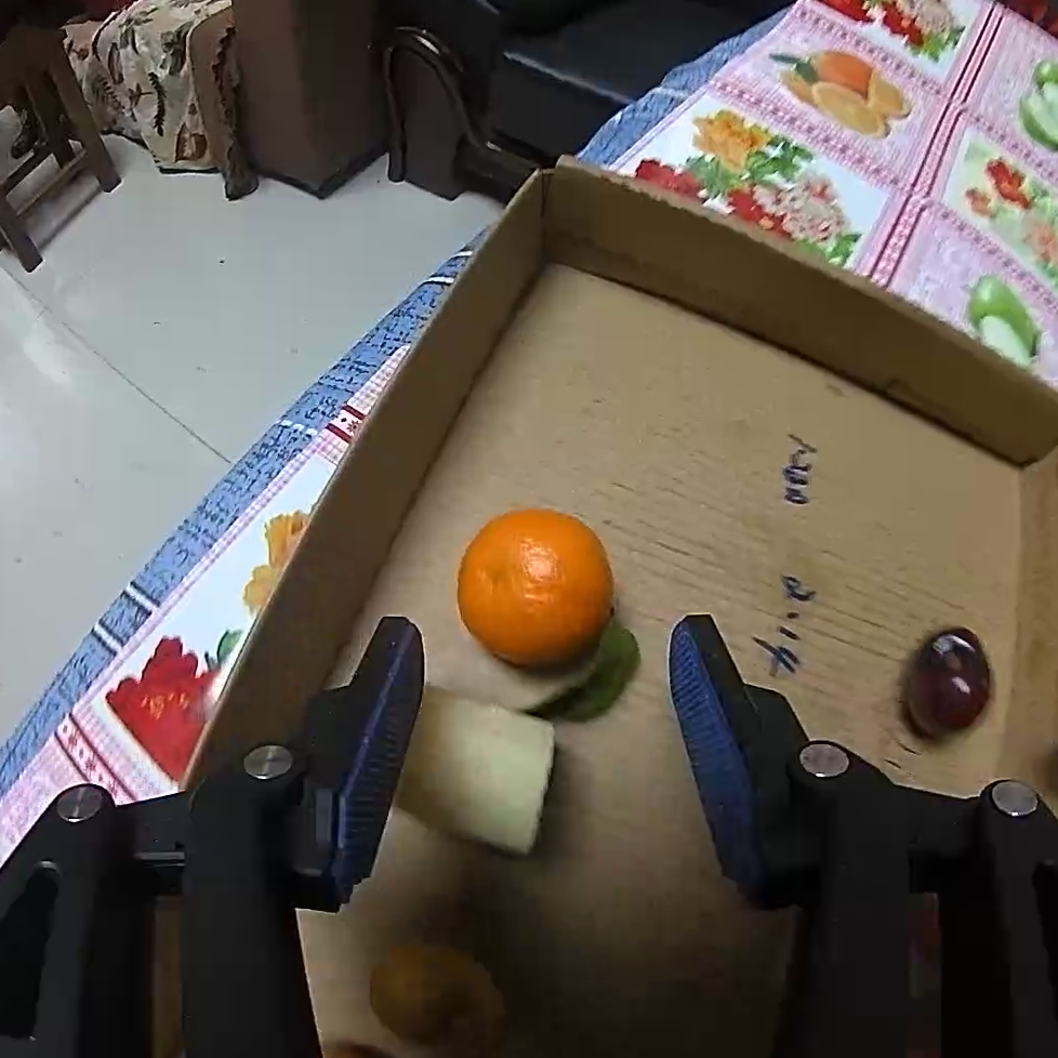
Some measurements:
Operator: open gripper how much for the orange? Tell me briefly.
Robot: Maybe 0.034m.
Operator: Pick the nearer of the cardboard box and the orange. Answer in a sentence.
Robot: The orange sits closer.
